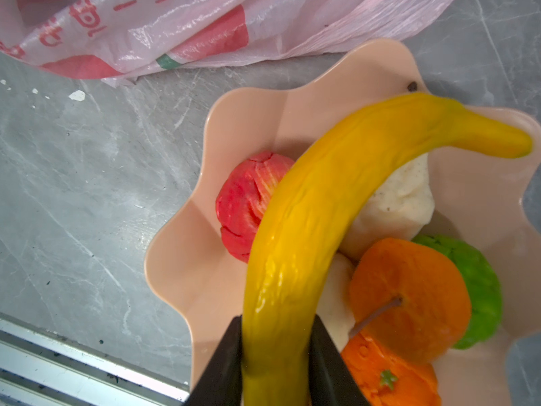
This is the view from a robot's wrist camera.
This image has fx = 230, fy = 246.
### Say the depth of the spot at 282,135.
15.4 cm

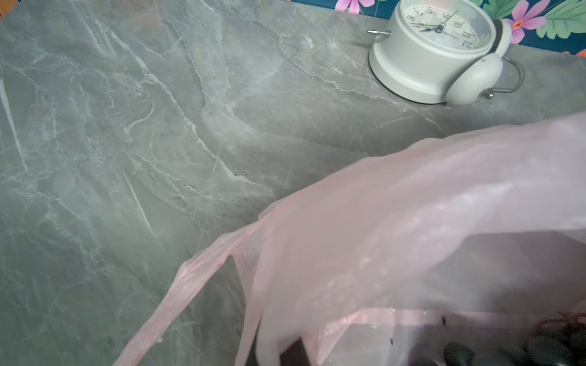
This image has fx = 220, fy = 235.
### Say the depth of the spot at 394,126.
24.2 cm

